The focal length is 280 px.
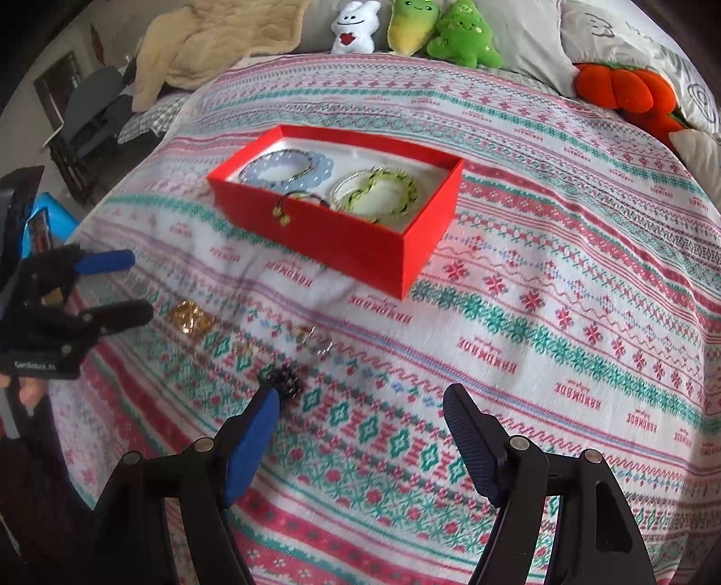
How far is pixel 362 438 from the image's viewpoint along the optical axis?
0.136 m

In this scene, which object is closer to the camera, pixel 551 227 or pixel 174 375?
pixel 174 375

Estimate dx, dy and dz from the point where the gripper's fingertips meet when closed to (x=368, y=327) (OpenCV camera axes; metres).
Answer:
(0.003, -0.030, 0.038)

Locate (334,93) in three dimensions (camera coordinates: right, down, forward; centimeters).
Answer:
(-4.3, -35.3, 33.4)

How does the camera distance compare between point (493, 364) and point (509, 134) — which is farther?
point (509, 134)

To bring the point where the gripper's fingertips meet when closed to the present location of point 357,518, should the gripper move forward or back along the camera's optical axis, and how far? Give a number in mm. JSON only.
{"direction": "back", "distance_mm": 19}

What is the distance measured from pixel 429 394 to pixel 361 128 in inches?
11.07

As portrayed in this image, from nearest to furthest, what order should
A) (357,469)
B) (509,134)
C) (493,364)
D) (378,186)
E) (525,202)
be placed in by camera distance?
(357,469) < (493,364) < (378,186) < (525,202) < (509,134)

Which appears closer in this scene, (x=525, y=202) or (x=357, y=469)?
(x=357, y=469)

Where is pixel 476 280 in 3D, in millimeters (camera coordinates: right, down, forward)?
(76, -24, 173)

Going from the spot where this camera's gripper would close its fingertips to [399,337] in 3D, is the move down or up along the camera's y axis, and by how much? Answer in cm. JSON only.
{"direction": "up", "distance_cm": 2.4}

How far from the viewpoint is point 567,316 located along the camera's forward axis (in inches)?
6.08

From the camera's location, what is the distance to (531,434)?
0.129m

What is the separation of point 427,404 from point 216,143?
0.402 m

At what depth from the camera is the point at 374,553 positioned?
10.1cm

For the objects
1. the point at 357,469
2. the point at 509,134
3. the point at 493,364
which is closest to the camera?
the point at 357,469

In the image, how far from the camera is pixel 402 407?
0.144m

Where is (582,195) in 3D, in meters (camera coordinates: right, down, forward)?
(0.233, -0.128, 0.203)

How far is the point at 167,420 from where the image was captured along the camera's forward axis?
0.141 m

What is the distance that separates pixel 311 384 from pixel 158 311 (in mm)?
153

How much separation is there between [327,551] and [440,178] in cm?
23.6

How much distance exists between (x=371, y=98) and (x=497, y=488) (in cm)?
44.2

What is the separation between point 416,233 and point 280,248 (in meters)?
0.114

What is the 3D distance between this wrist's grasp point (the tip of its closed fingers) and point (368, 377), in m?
0.025

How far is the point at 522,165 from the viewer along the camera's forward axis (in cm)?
22.6

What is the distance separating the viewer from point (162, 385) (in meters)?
0.155

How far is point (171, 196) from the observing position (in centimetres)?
23.7
